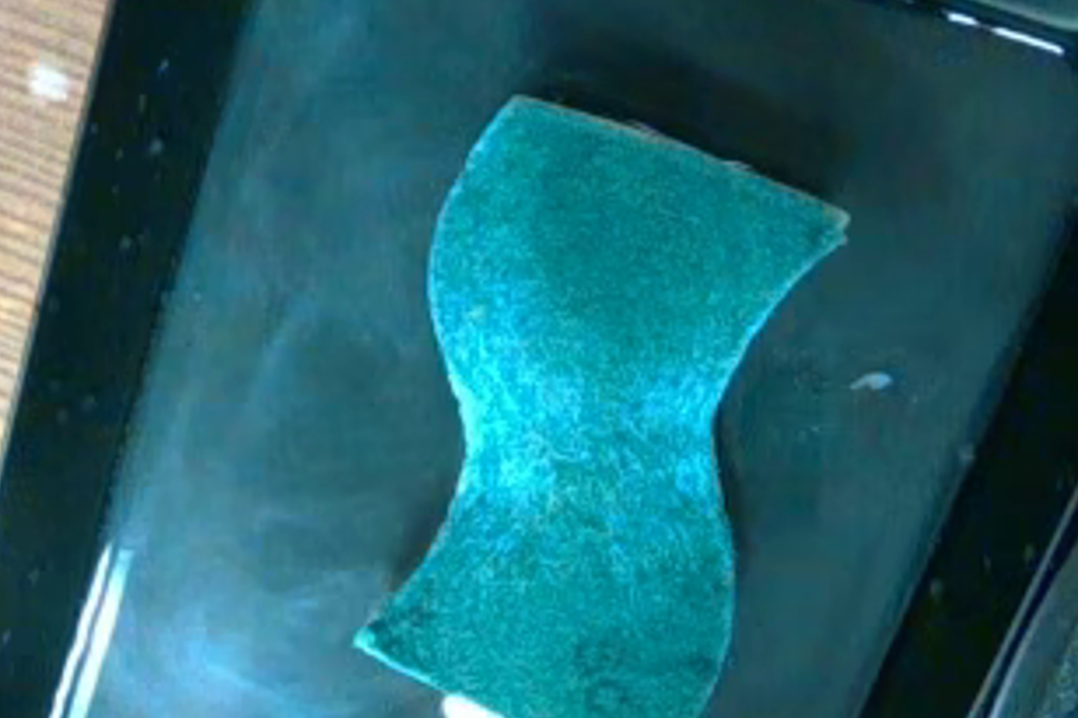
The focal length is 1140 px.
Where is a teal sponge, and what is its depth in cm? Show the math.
Position in the image: (621, 250)
Opposite edges: (504, 717), (665, 140)
Size in pixels = √((665 - 504)² + (717 - 140)²) = 599 px
Physical size ≈ 11.4 cm
Distance from the camera = focal length · physical size / size in pixels = 1140 · 11.4 / 599 = 21.7 cm
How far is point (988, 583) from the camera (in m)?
0.22
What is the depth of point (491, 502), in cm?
22.0
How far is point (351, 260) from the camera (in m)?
0.24
